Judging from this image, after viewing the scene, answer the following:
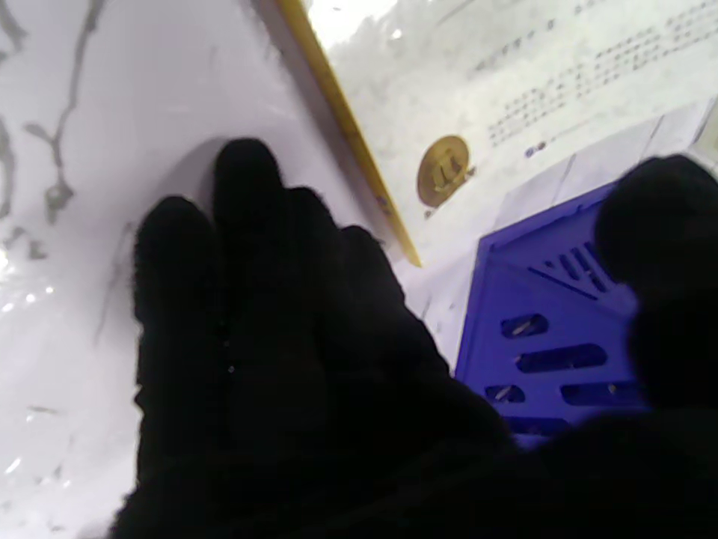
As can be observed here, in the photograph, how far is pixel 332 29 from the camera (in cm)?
10.4

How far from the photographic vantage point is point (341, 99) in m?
0.116

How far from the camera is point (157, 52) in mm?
87

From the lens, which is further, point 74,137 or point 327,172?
point 327,172

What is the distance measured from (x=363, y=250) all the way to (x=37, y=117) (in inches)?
3.15

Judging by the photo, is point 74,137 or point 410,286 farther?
point 410,286

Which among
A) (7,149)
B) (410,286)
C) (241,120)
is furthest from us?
(410,286)

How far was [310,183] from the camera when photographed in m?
0.126

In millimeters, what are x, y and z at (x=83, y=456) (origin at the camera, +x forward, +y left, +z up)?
(108, 76, -51)

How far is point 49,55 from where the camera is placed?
7.5 centimetres

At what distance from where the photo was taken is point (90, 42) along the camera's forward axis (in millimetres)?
78

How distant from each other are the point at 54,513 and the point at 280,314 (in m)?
0.090

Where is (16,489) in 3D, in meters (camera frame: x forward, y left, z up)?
(0.099, 0.087, -0.056)

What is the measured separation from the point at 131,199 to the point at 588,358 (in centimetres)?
18.8

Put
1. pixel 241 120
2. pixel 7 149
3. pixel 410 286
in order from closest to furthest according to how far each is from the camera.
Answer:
1. pixel 7 149
2. pixel 241 120
3. pixel 410 286

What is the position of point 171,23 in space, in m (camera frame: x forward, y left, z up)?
(0.087, 0.041, 0.054)

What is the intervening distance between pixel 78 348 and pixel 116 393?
0.059 feet

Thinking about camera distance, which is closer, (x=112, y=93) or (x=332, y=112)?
(x=112, y=93)

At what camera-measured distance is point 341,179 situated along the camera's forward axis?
13.4 cm

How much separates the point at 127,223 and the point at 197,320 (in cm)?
3.1

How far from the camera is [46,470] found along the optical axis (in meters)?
0.102

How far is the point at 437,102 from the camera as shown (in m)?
0.135

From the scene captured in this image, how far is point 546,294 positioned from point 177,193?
0.551 ft
